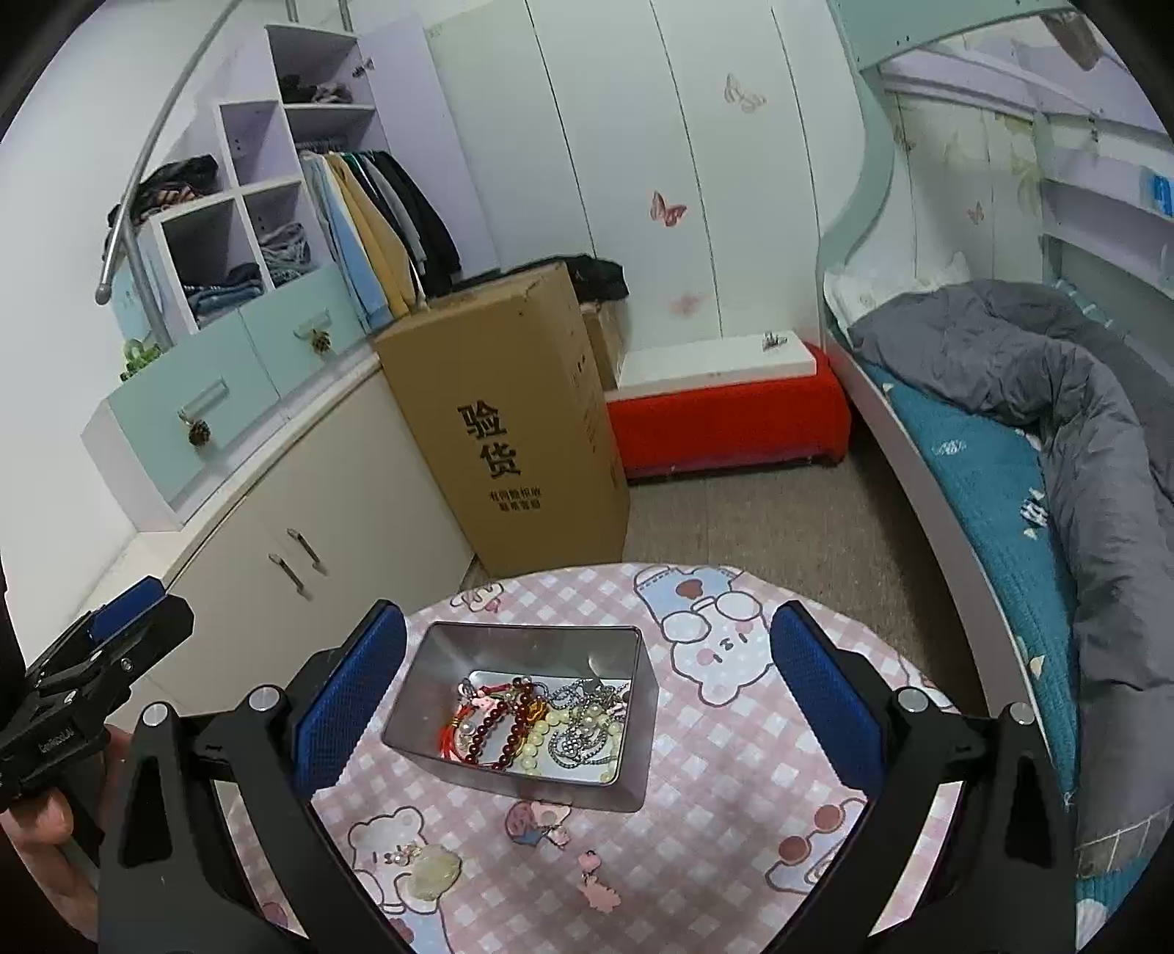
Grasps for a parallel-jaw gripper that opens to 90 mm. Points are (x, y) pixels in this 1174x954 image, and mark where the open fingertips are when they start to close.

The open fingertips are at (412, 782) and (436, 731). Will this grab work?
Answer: No

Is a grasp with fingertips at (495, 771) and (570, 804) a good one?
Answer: No

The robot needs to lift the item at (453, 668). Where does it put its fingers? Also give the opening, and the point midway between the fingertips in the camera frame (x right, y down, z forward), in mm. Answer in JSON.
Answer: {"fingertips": [[500, 804], [511, 763]], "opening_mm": 26, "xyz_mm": [-45, 170, 208]}

